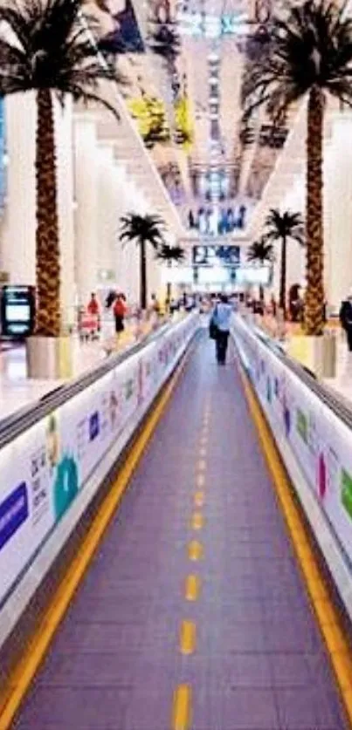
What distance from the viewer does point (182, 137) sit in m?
59.2

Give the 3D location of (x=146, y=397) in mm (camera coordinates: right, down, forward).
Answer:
(-480, 522, 19766)

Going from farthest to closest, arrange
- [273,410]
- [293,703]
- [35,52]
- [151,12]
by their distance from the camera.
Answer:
[151,12] → [35,52] → [273,410] → [293,703]

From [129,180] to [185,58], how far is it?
36.0 m

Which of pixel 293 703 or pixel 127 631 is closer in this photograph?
pixel 293 703

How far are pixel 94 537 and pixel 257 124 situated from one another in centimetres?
4603

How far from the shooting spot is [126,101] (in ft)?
169

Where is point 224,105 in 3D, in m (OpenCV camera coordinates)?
(1.99, -10.54, 49.69)

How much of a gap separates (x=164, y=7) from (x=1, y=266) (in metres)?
16.7

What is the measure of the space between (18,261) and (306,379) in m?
23.4

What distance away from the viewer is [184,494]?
12078 millimetres

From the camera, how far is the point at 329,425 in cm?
838

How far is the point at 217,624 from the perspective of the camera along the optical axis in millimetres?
7262

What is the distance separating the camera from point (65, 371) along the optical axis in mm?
23859

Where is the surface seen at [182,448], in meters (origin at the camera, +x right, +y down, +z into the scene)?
(0.08, 1.07, 15.64)

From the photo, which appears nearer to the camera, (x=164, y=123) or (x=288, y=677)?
(x=288, y=677)

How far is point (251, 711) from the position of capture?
5695 millimetres

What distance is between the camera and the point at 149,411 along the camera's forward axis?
66.2ft

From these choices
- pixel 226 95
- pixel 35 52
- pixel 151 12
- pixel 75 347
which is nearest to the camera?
pixel 35 52

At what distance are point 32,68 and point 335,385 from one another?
8479 millimetres

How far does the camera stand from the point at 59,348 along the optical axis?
928 inches

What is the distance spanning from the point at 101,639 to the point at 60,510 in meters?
2.01

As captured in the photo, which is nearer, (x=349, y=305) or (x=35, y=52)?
(x=35, y=52)
